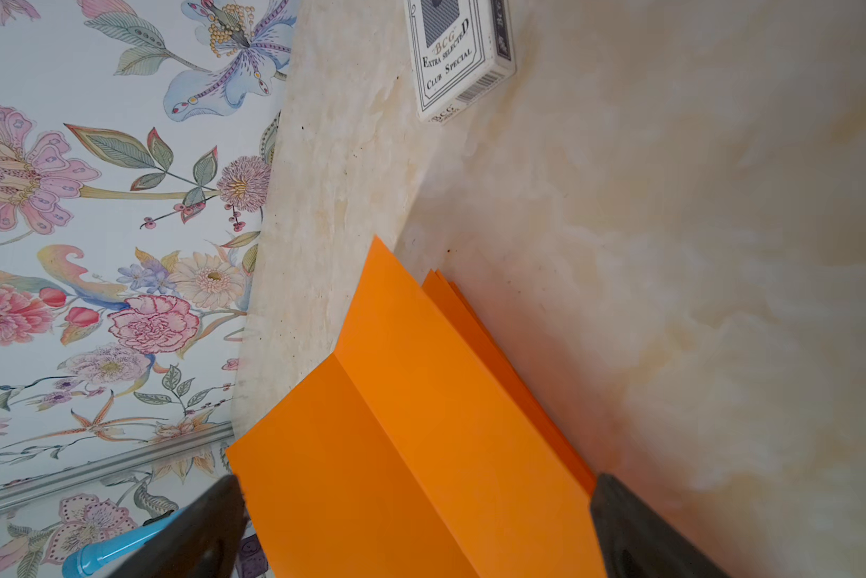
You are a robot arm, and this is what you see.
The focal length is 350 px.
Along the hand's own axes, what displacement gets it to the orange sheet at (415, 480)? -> left by 0.2cm / down by 9.9cm / forward by 8.4cm
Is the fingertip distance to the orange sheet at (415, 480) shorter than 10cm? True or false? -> false
